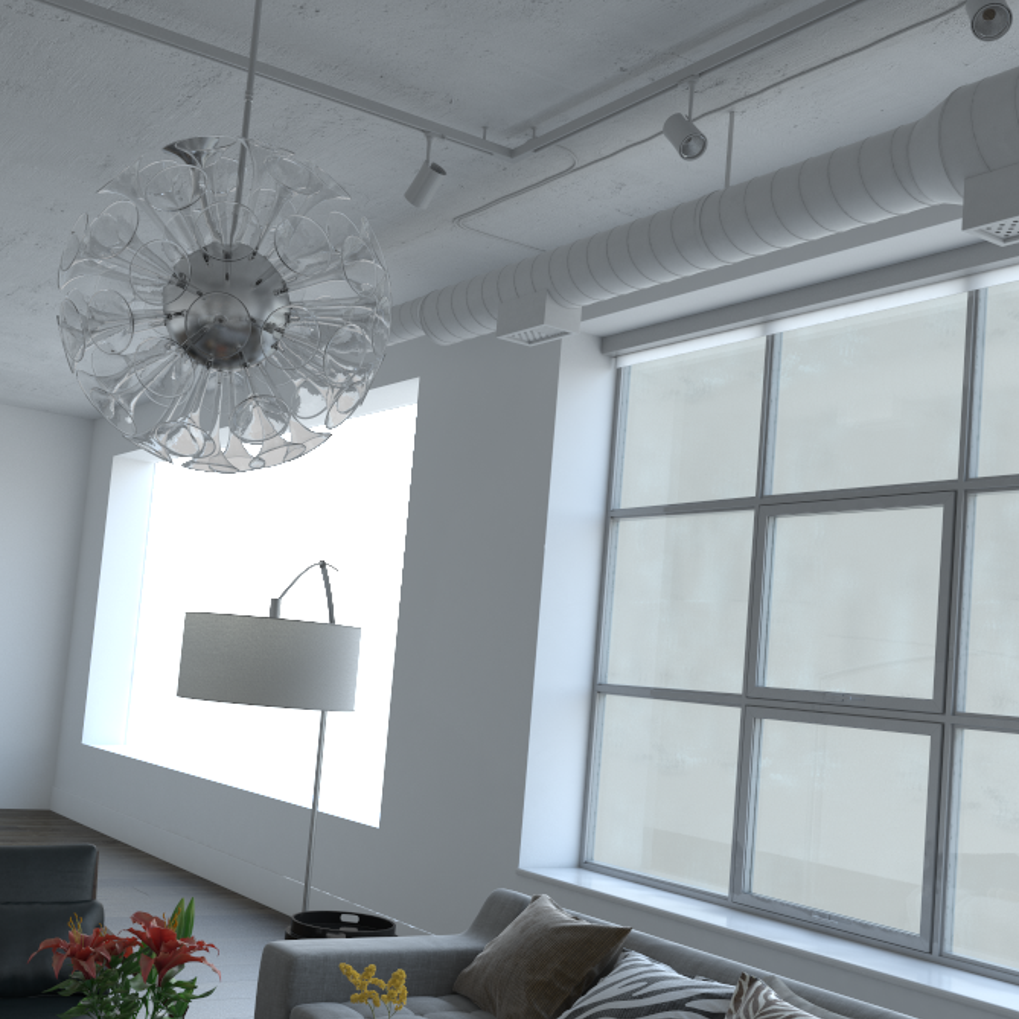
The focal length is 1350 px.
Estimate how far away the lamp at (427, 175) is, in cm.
444.9
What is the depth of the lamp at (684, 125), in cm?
388.2
